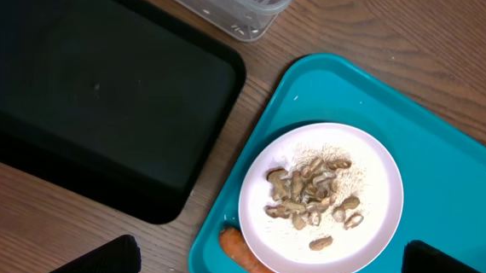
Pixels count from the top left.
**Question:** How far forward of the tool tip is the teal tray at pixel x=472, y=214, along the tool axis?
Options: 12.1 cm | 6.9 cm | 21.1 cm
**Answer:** 21.1 cm

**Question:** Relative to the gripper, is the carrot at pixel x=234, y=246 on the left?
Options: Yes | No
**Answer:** Yes

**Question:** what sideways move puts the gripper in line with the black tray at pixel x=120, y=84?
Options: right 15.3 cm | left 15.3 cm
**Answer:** left 15.3 cm

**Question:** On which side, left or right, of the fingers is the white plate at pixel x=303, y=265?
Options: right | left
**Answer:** right

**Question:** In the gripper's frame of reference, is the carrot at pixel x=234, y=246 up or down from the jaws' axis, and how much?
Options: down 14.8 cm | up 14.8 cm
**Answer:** down 14.8 cm

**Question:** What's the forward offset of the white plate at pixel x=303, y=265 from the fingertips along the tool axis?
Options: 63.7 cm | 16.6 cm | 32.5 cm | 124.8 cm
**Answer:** 16.6 cm

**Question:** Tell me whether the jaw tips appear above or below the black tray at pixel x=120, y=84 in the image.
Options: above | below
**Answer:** below

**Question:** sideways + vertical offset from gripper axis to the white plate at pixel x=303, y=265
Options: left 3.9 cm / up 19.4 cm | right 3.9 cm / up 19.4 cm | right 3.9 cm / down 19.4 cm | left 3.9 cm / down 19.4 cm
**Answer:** right 3.9 cm / down 19.4 cm

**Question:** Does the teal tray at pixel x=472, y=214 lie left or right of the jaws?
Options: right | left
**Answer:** right

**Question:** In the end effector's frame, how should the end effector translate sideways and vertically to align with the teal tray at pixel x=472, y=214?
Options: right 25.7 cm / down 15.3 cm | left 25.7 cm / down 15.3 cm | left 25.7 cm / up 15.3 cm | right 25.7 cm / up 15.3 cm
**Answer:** right 25.7 cm / down 15.3 cm

